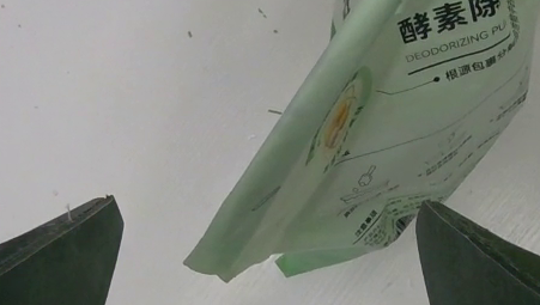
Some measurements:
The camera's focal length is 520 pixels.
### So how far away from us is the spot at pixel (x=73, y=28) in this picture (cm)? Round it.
44

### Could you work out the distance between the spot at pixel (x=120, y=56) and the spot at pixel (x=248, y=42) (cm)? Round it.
11

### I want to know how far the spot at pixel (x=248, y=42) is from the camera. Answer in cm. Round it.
41

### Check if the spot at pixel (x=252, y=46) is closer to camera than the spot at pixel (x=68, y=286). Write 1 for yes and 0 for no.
0

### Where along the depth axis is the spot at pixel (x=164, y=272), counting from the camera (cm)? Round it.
42

